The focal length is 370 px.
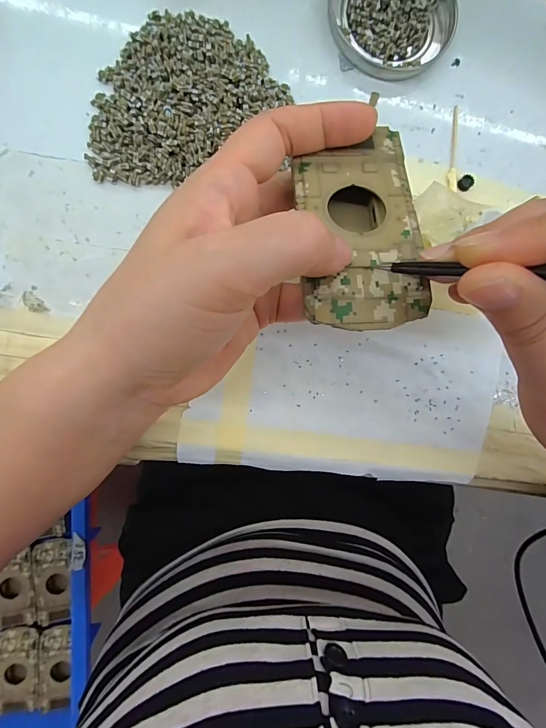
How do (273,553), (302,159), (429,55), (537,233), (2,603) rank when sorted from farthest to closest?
(2,603), (273,553), (429,55), (302,159), (537,233)

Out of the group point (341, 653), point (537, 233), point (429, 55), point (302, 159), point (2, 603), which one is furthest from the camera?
point (2, 603)

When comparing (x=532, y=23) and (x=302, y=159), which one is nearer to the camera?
(x=302, y=159)

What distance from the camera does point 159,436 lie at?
0.685ft

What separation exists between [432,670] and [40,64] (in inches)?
15.53

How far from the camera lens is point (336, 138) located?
0.492 ft

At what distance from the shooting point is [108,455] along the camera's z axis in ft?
0.549

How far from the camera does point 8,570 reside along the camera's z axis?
0.461 meters

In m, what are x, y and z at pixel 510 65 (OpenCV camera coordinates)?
(0.157, -0.197, 0.231)

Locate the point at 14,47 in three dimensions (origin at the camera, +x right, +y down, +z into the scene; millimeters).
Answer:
(-143, -176, 213)

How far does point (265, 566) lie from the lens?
276mm

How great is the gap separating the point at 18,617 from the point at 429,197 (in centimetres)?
61.7

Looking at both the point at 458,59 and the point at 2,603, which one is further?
the point at 2,603

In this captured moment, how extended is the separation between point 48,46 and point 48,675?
24.88 inches

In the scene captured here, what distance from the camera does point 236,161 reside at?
135 mm

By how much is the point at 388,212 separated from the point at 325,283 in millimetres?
44

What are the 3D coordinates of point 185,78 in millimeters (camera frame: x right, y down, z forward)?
(-48, -160, 208)

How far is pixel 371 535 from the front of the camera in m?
0.320

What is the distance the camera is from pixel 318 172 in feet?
0.514

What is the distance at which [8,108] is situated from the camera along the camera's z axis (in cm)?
20.9

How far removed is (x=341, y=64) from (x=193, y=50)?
89 mm

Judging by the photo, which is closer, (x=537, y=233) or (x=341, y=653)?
(x=537, y=233)

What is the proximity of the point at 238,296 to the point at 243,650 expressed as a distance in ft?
0.616
